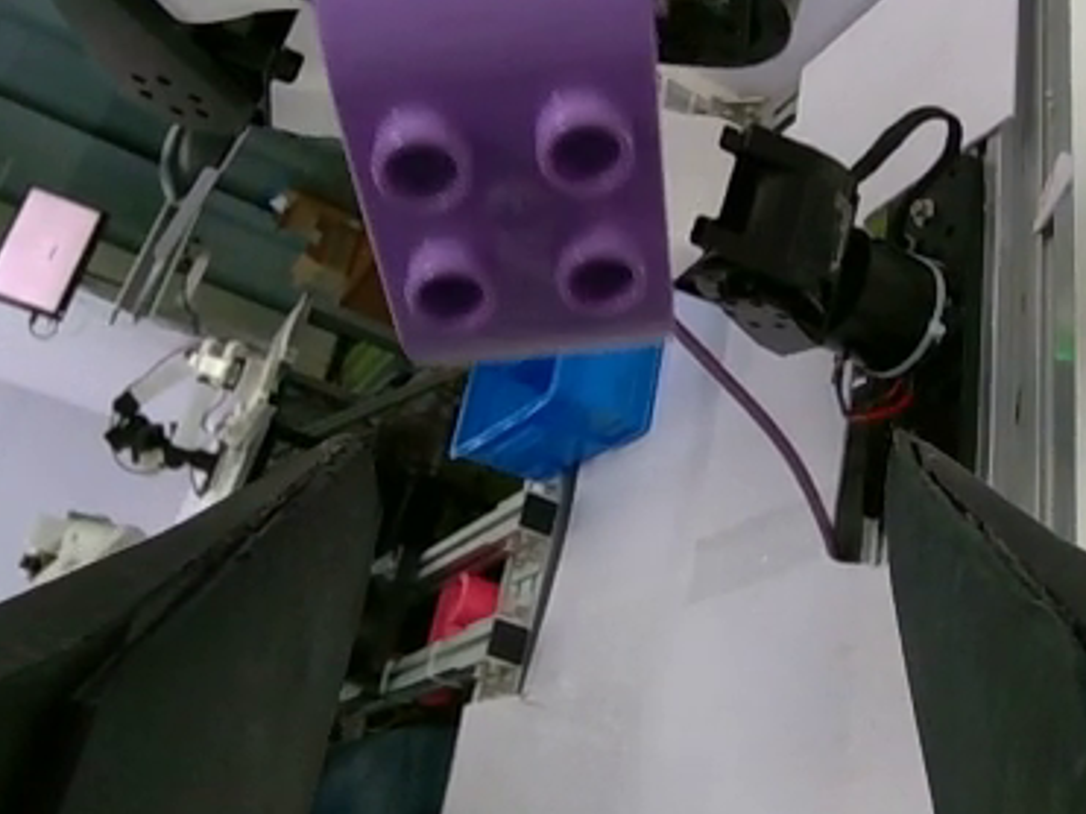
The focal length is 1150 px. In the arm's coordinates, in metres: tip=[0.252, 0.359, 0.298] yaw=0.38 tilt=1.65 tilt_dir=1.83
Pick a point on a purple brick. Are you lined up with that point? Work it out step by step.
Purple brick: pixel (493, 112)
Spot straight below the gripper: right of the image
Gap right in the image ≈ 0.036 m (as if seen from straight overhead; perspective puts the point's pixel left of the landing spot)
Gap up in the image ≈ 0.001 m
Image right, in the arm's axes = (cos(yaw), sin(yaw)) = (cos(0.38), sin(0.38)) = (0.929, 0.371)
Image up, in the arm's axes = (-sin(yaw), cos(yaw)) = (-0.371, 0.929)
Move = gap right · image right + gap up · image up = 0.036 · (0.929, 0.371) + 0.001 · (-0.371, 0.929) = (0.033, 0.014) m
Target = tip + move = (0.252, 0.359) + (0.033, 0.014) = (0.285, 0.373) m
Length of the move = √(0.033² + 0.014²) = 0.036 m
Lined up (within 0.02 m)? 0.036 ≥ 0.02, so no
